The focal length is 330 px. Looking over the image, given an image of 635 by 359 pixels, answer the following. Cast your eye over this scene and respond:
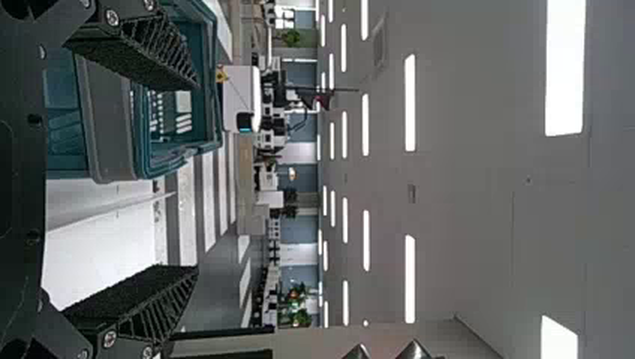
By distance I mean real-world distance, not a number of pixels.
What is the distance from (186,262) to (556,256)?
10.136ft

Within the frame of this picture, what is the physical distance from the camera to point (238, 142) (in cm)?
667.8

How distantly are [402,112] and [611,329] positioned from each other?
136.38 inches

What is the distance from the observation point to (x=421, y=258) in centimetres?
406.1

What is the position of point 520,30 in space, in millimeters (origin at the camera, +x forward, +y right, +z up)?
(2301, 1450, 1057)

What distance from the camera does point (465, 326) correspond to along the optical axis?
305.7cm

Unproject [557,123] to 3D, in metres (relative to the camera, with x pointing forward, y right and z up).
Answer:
(1.983, 1.480, 0.337)

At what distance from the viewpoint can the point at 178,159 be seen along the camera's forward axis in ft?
1.105

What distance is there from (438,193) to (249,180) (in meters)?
5.004

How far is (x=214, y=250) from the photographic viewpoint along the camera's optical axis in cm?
450.4

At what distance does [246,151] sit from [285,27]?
19.316 ft

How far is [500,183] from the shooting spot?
100.20 inches

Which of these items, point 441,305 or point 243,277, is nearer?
point 441,305

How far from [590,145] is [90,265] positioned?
2.268 meters

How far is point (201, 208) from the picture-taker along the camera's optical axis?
3829 millimetres

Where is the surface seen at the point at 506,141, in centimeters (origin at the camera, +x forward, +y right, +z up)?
(247.1, 144.8, 28.1)

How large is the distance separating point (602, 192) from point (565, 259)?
1.590ft

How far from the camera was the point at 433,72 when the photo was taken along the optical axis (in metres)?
3.702

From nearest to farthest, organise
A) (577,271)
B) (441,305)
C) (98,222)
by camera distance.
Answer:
1. (98,222)
2. (577,271)
3. (441,305)

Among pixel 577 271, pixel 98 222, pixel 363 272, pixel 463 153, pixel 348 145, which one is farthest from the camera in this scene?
pixel 348 145

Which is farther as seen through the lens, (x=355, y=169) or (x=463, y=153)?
(x=355, y=169)

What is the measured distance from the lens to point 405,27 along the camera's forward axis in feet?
14.803

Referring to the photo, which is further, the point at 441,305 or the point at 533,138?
the point at 441,305
